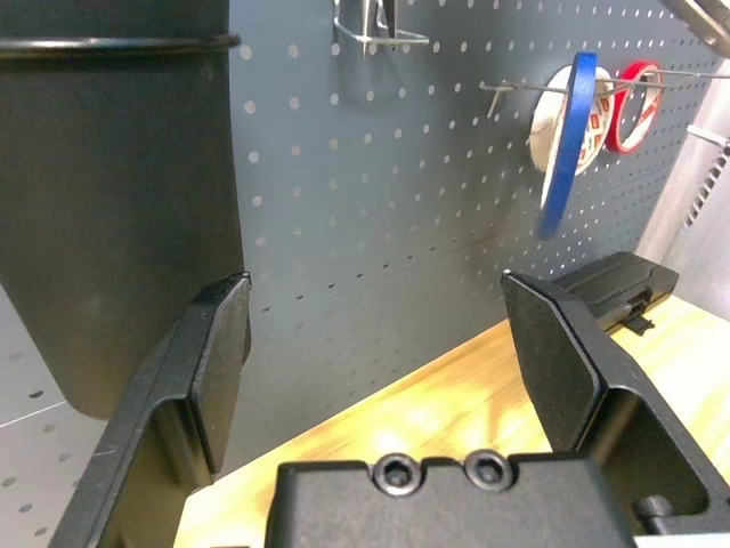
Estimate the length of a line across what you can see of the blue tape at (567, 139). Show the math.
Physical size: about 12.0 cm
Opposite edges: (544, 239), (588, 53)
Apparent size = sqrt((588 - 544)^2 + (239 - 53)^2) = 191 px
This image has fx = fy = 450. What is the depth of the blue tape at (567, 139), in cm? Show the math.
Depth = focal length * physical size / apparent size = 450 * 12.0 / 191 = 28.3 cm
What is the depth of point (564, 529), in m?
0.06
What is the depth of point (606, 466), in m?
0.09
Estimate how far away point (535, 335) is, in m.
0.11
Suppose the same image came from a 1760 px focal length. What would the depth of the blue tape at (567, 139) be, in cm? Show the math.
Depth = focal length * physical size / apparent size = 1760 * 12.0 / 191 = 110.6 cm
